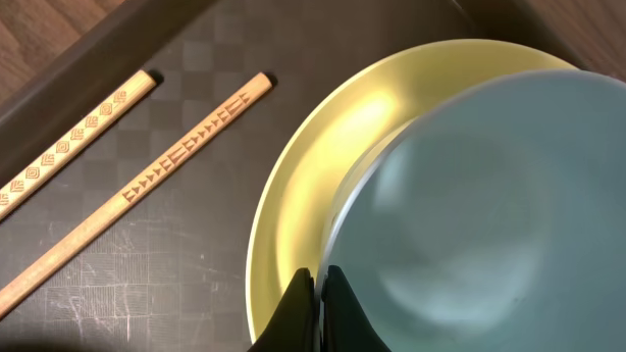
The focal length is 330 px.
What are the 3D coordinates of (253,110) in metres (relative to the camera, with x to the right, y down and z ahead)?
(-0.025, -0.027, 0.139)

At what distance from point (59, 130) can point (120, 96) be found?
0.028m

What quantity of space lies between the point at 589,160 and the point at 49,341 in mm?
210

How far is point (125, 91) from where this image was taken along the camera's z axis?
13.0cm

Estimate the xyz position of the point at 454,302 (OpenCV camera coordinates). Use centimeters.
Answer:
(6.0, 5.3, 13.9)

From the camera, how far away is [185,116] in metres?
0.135

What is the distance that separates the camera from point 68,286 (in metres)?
0.127

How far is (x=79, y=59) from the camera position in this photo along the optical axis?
0.132 metres

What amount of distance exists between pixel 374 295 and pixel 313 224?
38mm

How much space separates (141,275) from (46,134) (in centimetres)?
6.8

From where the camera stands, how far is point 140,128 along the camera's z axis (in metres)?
0.132

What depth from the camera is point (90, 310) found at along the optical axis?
5.05 inches

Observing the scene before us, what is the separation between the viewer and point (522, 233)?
0.442ft

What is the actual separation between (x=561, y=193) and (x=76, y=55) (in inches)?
7.82

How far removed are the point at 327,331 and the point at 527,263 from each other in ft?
0.367

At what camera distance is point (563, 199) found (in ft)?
0.413

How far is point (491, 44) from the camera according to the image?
0.424ft

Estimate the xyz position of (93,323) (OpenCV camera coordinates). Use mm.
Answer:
(-86, 58, 128)
